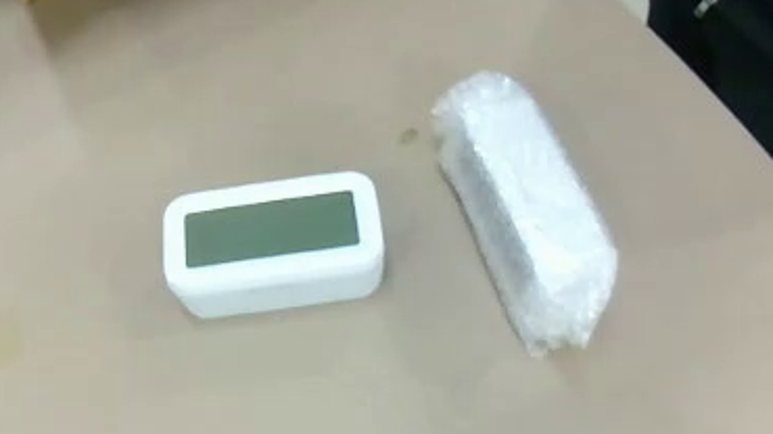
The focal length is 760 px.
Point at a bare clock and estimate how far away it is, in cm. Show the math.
Location: (276, 245)
Opposite edges: (165, 259), (381, 232)
Size in the image = sqrt((381 - 165)**2 + (259 - 232)**2) = 218 px
Physical size ~ 12.3 cm
Depth = focal length * physical size / size in the image = 760 * 12.3 / 218 = 42.9 cm
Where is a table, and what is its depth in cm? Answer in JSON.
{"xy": [107, 80], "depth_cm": 54.4}
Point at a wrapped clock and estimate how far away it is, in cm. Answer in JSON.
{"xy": [523, 213], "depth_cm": 37.5}
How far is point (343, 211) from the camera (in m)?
0.42
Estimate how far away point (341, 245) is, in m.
0.41
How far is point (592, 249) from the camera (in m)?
0.36
